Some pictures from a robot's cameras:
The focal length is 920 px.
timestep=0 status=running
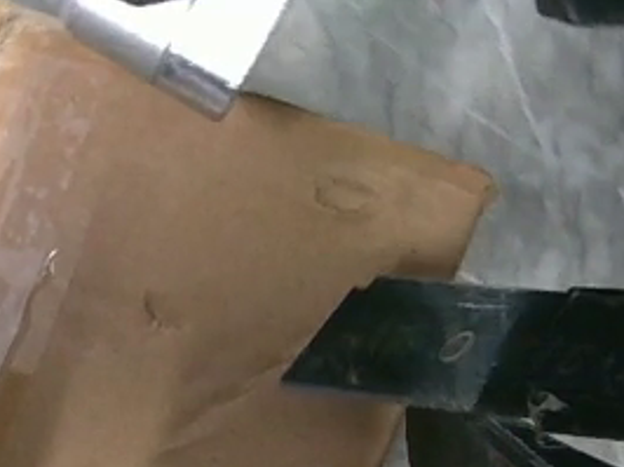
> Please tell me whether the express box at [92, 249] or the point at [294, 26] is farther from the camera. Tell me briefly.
Looks like the point at [294, 26].
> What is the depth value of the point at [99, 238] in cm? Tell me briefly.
About 13.6 cm.
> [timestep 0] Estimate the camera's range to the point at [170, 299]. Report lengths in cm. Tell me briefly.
13.3 cm or so.
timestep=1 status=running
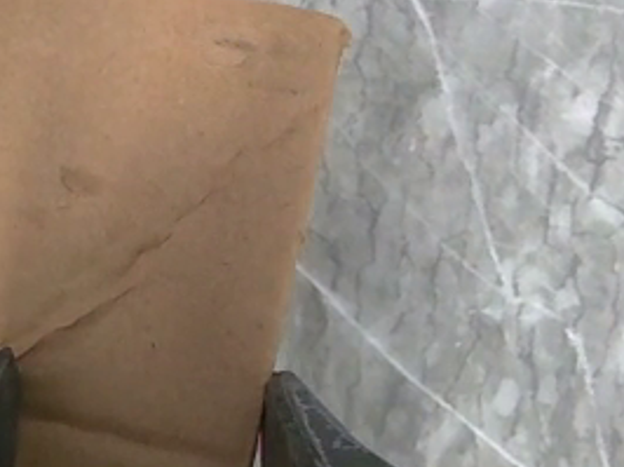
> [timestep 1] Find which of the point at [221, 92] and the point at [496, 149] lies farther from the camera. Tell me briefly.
Looks like the point at [496, 149].
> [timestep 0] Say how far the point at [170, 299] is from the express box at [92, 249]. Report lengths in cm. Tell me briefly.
Roughly 1.4 cm.
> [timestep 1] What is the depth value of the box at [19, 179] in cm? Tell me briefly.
14.5 cm, roughly.
